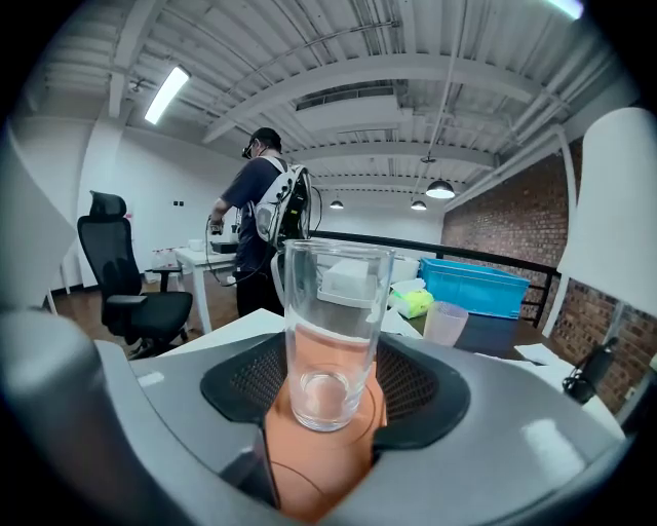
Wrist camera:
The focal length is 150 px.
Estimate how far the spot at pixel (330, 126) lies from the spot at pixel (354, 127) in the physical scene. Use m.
0.42 meters.
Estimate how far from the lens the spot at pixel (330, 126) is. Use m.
2.04 meters.
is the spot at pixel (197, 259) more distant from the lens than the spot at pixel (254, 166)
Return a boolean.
True
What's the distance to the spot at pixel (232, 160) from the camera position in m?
3.06 meters.
